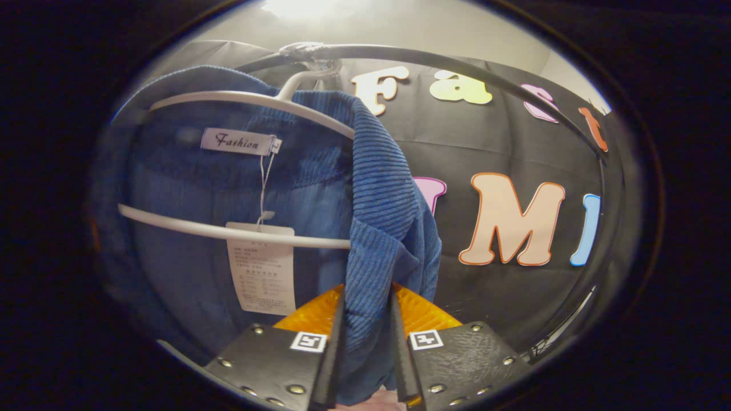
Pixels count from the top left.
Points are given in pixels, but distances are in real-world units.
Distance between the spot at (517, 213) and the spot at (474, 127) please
~328 mm

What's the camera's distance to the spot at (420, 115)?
~534 mm

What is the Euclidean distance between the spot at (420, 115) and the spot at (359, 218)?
~599 mm

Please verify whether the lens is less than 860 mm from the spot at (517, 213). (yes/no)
Yes

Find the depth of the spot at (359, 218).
~114 mm

